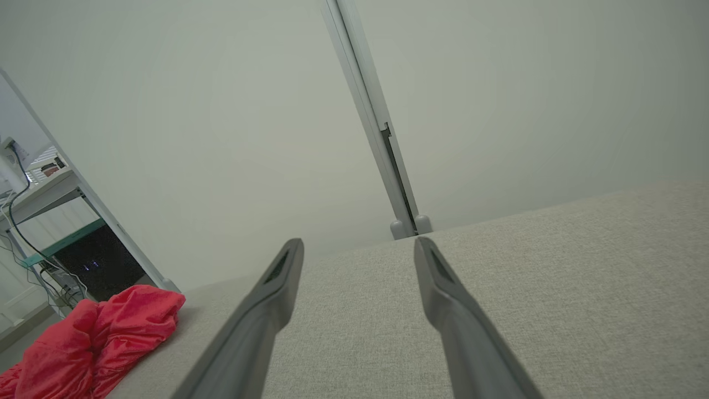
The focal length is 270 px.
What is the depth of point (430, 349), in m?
0.235
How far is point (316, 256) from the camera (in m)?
0.869
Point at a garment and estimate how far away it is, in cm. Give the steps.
Pixel: (93, 332)
Opposite edges: (65, 318), (121, 378)
Apparent size = sqrt((121 - 65)^2 + (378 - 318)^2) = 82 px
Actual size: about 11.0 cm
Distance = focal length * actual size / apparent size = 270 * 11.0 / 82 = 36.2 cm
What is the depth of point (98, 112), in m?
0.763
